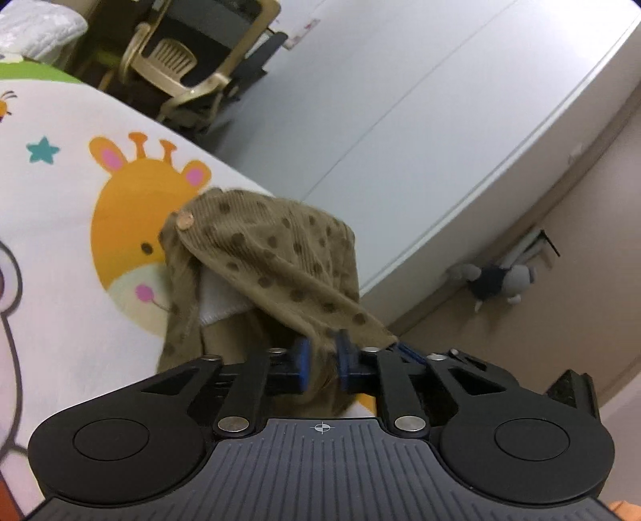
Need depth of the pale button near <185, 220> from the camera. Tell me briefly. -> Somewhere near 18.9 centimetres.
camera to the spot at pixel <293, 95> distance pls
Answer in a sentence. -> The camera is 114.1 centimetres from the spot at pixel <293, 95>.
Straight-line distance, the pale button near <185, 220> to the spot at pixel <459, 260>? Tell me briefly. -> Looks like 106.2 centimetres.
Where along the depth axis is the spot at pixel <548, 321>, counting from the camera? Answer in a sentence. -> That's 93.5 centimetres.
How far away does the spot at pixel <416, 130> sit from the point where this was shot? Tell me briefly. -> Around 78.0 centimetres.
